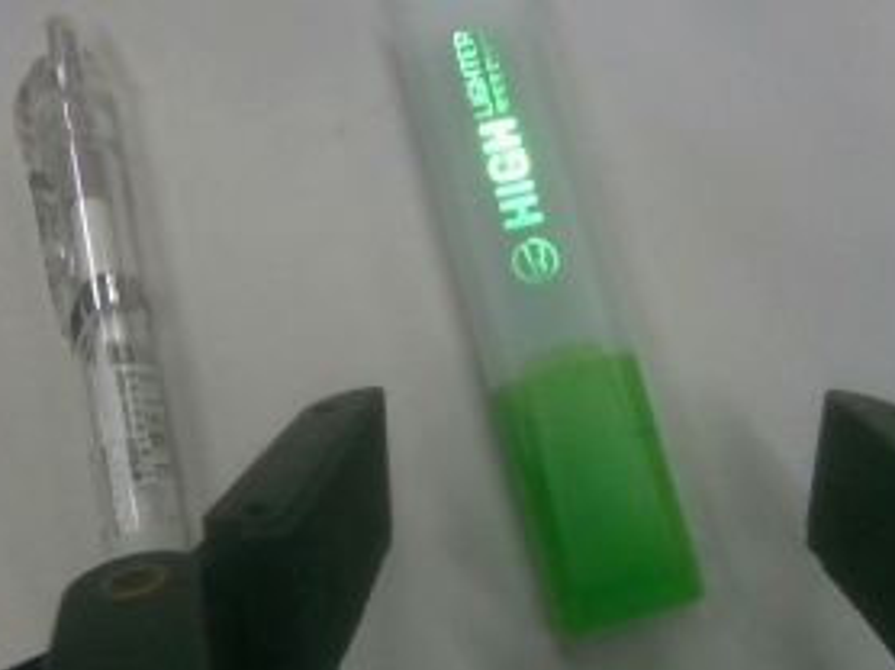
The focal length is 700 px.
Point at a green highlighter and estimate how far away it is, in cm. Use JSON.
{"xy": [610, 545], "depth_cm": 10.2}
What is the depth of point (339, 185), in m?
0.129
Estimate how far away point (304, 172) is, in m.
0.130
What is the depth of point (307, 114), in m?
0.132
